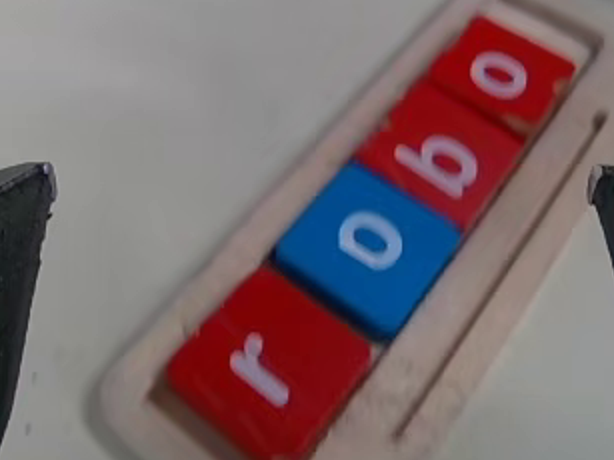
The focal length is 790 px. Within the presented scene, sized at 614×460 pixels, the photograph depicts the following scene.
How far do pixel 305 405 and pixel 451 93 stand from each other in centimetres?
8.9

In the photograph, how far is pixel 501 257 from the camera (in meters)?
0.184

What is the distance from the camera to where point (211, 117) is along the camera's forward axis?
19.8 centimetres

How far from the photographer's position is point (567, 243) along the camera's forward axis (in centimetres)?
19.1

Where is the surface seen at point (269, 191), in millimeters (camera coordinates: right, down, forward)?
(-9, -10, 189)

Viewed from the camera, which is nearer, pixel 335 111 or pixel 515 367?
pixel 515 367

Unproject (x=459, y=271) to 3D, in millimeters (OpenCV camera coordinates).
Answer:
(33, 9, 180)

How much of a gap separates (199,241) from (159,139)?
0.030 m

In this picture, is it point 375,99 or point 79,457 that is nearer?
point 79,457

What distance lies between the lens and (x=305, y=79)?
208mm

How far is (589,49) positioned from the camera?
22.2cm

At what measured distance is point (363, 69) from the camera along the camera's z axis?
21.2cm

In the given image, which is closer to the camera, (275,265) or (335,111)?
(275,265)

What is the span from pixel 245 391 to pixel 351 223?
0.145ft

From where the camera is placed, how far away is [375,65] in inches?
8.38

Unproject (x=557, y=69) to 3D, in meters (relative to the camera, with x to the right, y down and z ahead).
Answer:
(0.066, -0.043, 0.210)

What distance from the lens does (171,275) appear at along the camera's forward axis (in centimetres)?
17.4

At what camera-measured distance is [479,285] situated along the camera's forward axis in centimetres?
17.9

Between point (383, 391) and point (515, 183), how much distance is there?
0.208ft

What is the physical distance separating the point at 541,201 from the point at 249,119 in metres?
0.074

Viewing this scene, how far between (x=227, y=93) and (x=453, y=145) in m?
0.059
